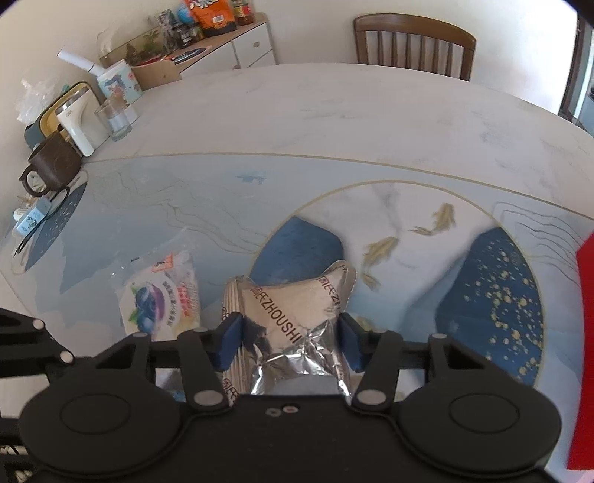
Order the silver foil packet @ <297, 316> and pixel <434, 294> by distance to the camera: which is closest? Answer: silver foil packet @ <297, 316>
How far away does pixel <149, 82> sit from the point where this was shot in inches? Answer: 23.0
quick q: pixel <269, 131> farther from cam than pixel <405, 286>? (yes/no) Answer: yes
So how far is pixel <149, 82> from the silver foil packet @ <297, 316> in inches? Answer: 30.9
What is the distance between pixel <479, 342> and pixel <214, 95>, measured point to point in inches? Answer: 21.1
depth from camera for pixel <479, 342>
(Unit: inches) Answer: 6.1
